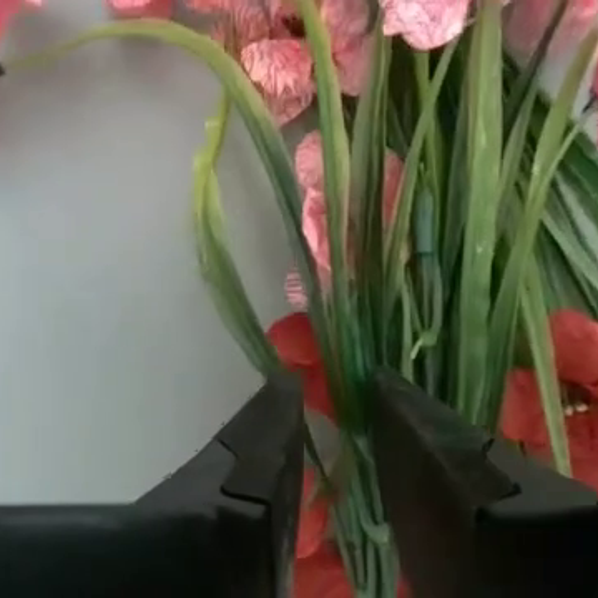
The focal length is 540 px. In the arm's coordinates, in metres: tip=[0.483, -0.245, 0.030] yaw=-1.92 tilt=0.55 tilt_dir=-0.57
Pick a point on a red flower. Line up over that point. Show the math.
Red flower: at (289, 333)
Spot straight below the gripper: (329, 391)
Error right in the image ≈ -0.008 m
Error up in the image ≈ 0.012 m
Image right, in the arm's axes = (cos(yaw), sin(yaw)) = (cos(-1.92), sin(-1.92)) = (-0.342, -0.940)
Image up, in the arm's axes = (-sin(yaw), cos(yaw)) = (0.940, -0.342)
Move = error right × image right + error up × image up = -0.008 × (-0.342, -0.940) + 0.012 × (0.940, -0.342) = (0.014, 0.003) m
Target = tip + move = (0.483, -0.245) + (0.014, 0.003) = (0.497, -0.242) m
Distance to move = √(0.014² + 0.003²) = 0.014 m
Lined up before moving (within 0.02 m)? 0.014 < 0.02, so yes
